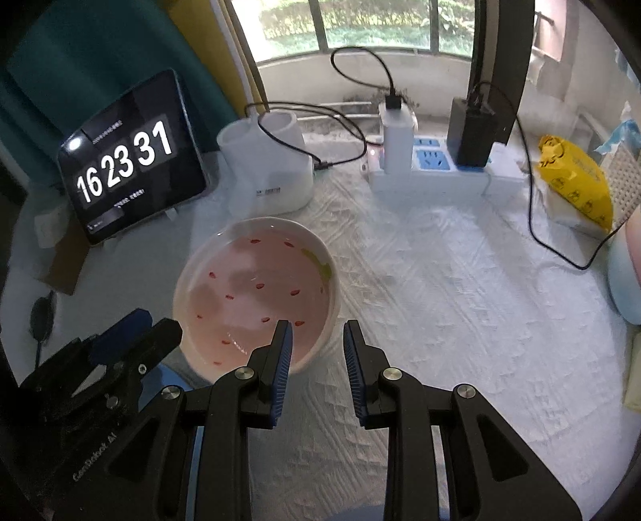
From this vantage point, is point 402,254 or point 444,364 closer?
point 444,364

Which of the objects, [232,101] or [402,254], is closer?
[402,254]

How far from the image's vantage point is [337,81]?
130.5 centimetres

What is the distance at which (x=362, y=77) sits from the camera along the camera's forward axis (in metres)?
1.25

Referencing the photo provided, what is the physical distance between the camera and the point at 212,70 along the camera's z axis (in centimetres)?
19.3

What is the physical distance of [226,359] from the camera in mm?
160

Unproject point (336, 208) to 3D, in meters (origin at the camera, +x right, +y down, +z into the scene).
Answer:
(0.019, -0.054, 0.243)

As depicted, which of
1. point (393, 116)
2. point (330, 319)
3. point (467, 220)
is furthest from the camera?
point (467, 220)

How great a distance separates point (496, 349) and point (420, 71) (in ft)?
5.63

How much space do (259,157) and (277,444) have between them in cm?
26.2

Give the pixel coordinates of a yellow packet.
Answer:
[576,180]

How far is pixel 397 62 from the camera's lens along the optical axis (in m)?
1.13

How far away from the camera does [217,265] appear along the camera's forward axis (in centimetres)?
18.5

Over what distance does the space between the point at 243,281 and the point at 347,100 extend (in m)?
1.67

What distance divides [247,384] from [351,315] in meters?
0.13

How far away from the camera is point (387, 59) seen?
3.707 feet

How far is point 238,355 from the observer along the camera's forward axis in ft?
0.57

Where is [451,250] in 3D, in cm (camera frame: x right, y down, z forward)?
(12.1, -1.0, 19.9)
